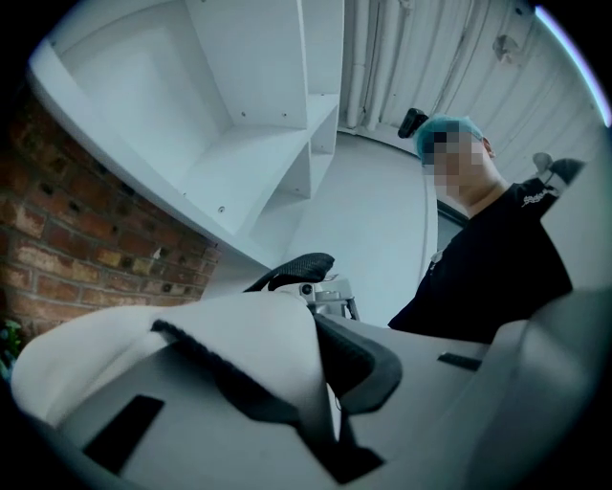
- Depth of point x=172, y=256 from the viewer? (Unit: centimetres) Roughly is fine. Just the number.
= 37
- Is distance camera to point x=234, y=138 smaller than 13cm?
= No.
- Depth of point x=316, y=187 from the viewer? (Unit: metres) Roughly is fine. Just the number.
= 0.61
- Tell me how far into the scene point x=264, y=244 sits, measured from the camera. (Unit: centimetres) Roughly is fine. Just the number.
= 51
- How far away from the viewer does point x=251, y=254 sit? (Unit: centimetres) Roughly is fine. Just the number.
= 27
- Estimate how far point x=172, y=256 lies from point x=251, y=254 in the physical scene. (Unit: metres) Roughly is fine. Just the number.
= 0.34
